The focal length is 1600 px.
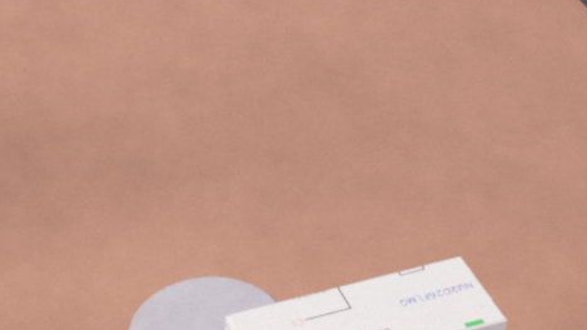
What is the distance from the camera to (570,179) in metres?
0.911

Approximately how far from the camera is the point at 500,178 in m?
0.910

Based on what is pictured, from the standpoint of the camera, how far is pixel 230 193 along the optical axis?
0.893 meters

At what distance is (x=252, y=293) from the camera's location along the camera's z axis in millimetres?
648

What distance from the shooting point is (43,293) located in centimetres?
82.4
